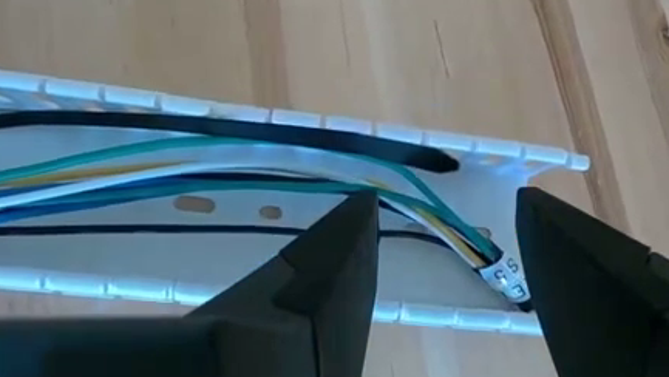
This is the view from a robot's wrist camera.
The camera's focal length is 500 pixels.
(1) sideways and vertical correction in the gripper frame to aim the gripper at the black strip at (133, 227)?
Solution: Go 0.095 m left and 0.027 m down.
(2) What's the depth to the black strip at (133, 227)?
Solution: Looks like 0.158 m.
